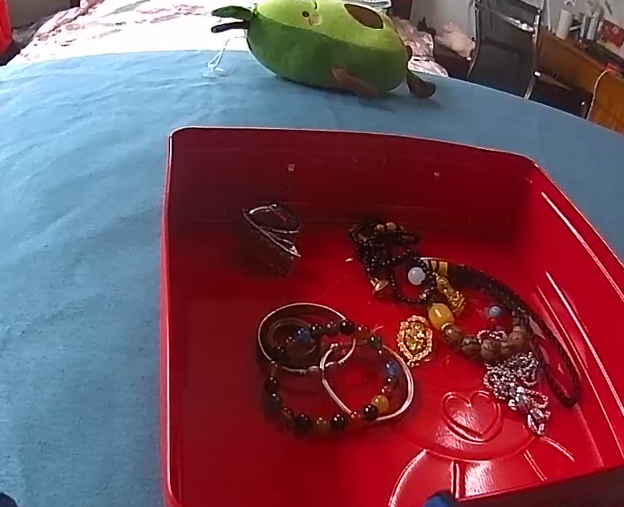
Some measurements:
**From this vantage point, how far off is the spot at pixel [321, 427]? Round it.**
Maybe 21 cm.

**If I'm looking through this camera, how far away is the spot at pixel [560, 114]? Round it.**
The depth is 71 cm.

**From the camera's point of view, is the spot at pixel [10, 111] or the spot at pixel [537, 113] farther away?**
The spot at pixel [537, 113], it's more distant.

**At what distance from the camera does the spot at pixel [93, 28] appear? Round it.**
That's 179 cm.

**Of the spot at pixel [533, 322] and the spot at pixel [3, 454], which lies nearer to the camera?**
It's the spot at pixel [3, 454].

